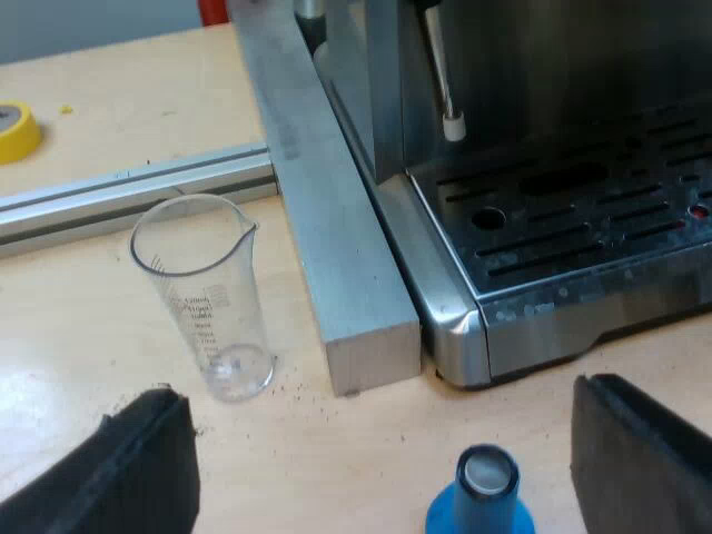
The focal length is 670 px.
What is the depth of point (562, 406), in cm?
36.4
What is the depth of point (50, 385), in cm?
40.0
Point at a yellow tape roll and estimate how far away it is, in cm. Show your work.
Position in the image: (20, 136)
Edges: (20, 102), (20, 158)
Size in pixels = 158 - 102 = 56 px
Actual size ≈ 4.9 cm
Distance = focal length * actual size / size in pixels = 670 * 4.9 / 56 = 58.6 cm
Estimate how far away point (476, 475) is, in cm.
26.4
